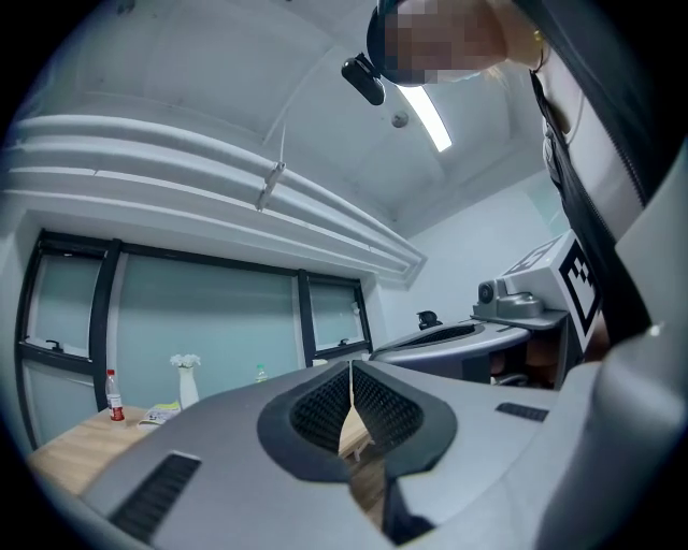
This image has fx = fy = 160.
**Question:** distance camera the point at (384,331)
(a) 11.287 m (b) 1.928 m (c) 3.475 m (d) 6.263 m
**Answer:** (b) 1.928 m

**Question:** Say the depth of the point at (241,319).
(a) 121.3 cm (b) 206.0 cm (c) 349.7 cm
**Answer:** (a) 121.3 cm

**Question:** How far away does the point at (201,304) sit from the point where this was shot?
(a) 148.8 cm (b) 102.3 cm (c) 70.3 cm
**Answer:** (b) 102.3 cm

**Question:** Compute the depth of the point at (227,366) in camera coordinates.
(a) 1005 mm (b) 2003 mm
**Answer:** (a) 1005 mm

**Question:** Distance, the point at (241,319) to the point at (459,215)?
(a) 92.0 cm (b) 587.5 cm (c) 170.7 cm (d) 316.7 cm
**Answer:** (d) 316.7 cm

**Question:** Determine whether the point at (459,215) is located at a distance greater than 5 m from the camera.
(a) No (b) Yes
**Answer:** (a) No

